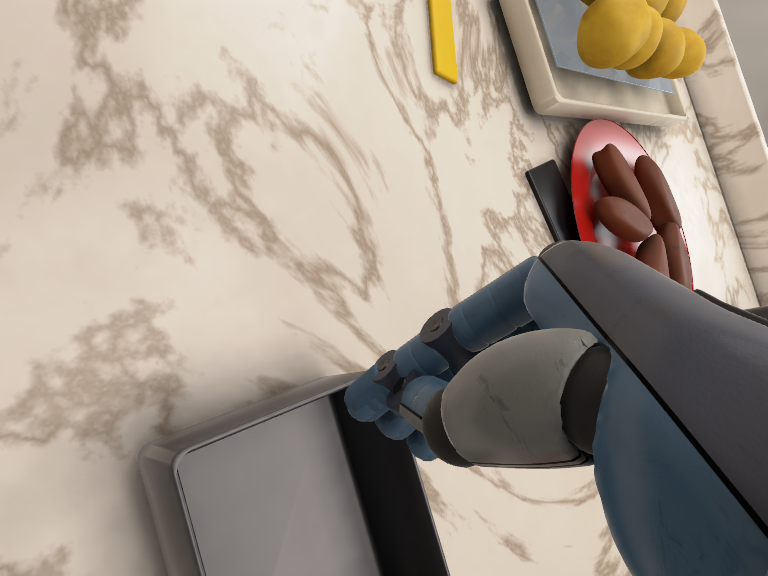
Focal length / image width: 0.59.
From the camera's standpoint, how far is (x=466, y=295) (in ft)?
1.48

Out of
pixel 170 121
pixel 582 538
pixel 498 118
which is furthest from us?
pixel 498 118

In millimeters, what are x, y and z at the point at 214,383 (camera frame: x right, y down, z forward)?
(-106, 60, 289)

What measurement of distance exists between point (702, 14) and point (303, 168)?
116.3 centimetres

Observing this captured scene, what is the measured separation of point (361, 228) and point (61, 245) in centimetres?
21.0

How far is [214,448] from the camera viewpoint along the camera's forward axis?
0.28 meters

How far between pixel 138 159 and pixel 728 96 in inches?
48.95

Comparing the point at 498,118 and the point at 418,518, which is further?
the point at 498,118

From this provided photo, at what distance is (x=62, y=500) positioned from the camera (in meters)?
0.23

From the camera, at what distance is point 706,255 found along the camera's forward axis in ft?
3.01

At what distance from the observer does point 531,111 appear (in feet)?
2.01

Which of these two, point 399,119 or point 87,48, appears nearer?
point 87,48

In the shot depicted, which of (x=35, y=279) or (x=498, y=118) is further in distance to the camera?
(x=498, y=118)

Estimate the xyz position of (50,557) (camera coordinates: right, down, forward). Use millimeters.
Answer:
(-162, 131, 224)

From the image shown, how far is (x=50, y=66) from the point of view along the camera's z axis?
0.27 m

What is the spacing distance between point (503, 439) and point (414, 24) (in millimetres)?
516

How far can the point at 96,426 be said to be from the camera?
247 mm

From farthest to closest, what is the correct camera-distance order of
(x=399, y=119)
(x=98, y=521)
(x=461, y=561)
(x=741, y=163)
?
(x=741, y=163) > (x=399, y=119) > (x=461, y=561) > (x=98, y=521)

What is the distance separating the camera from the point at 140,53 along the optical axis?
0.31 metres

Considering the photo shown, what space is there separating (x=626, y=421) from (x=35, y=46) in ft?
1.15

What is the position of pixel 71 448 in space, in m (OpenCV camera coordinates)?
(-0.161, 0.083, 0.238)

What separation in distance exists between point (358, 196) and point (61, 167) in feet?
0.69

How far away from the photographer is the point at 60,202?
0.26 m
